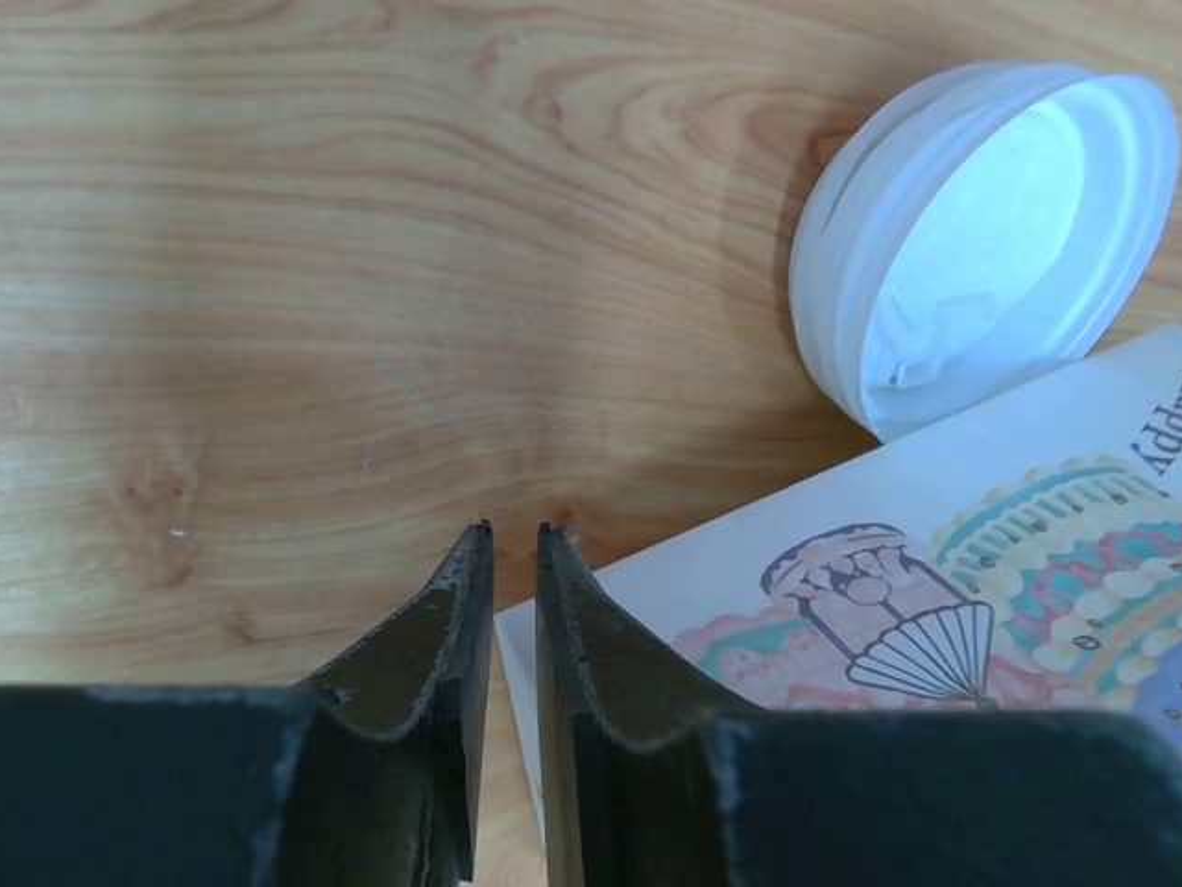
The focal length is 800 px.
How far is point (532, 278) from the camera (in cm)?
17.4
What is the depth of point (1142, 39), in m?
0.229
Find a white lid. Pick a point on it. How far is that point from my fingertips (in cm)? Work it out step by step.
Where the fingertips would meet: pixel (514, 545), depth ≈ 14.9 cm
White lid: pixel (983, 217), depth ≈ 18.9 cm
Forward = object depth - fingertip depth = 18.9 - 14.9 = 4.0 cm
Right of the fingertips ≈ 11.1 cm
Down from the fingertips ≈ -7.3 cm
Total distance = √(forward² + right² + down²) = √(4.0² + 11.1² + (-7.3)²) = 13.9 cm
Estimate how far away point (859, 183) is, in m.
0.175
